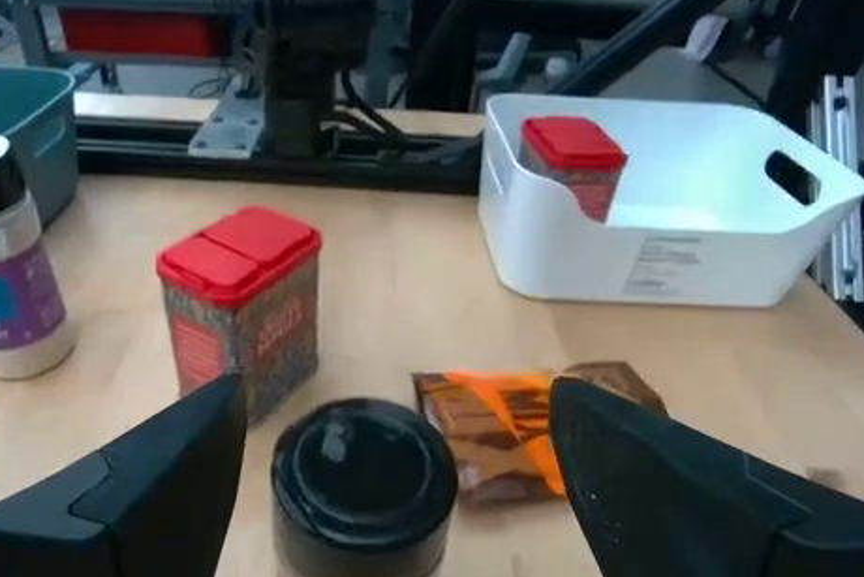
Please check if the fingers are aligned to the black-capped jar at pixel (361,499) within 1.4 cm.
No.
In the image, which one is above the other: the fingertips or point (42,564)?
The fingertips.
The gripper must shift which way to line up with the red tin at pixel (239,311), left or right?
Left.
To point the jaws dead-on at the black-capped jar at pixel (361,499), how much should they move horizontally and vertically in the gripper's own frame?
0.6 cm to the left, then 3.0 cm down.
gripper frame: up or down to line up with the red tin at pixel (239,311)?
Down.
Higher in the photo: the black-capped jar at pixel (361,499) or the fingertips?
The fingertips.
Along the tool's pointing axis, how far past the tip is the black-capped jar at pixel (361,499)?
1.5 cm.
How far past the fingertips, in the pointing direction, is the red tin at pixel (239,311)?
12.9 cm.
